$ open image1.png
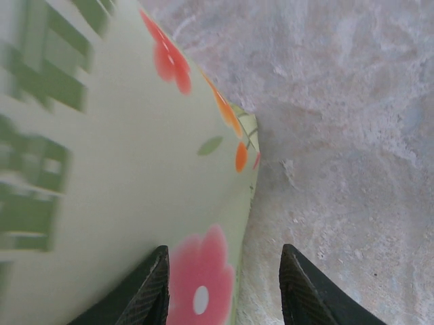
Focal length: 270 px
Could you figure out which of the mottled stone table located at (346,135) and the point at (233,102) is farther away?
point at (233,102)
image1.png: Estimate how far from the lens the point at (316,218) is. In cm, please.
19.2
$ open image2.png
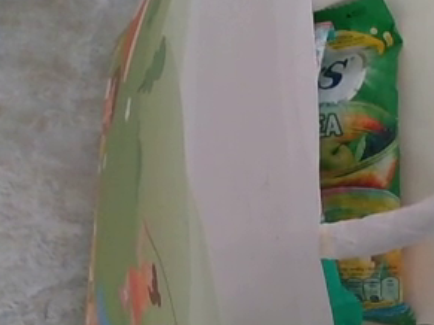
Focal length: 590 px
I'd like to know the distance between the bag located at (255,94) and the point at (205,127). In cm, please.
2.1
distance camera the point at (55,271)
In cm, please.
31.9
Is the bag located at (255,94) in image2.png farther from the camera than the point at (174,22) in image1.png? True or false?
False.
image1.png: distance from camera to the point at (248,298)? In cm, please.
20.0
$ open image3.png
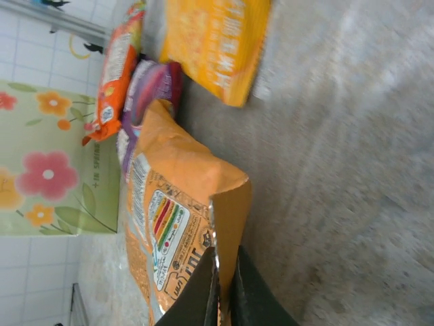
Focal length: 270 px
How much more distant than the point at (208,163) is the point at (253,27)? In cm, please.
3.1
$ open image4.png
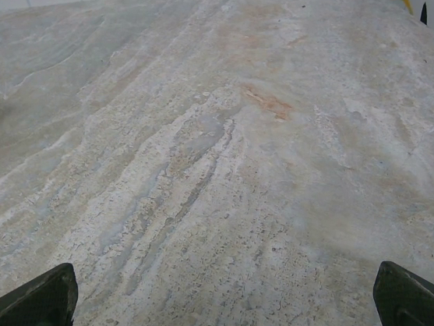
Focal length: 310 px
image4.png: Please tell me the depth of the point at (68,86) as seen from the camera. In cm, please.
26.9
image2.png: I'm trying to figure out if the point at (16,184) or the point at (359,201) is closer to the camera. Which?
point at (359,201)
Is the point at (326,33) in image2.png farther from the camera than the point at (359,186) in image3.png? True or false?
True.
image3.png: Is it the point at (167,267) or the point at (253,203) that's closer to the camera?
point at (167,267)
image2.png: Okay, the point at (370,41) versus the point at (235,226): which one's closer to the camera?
point at (235,226)
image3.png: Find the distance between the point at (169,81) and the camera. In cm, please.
21.0
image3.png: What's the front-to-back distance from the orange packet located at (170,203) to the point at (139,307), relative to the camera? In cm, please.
14.8
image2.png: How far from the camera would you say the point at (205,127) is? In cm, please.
11.3
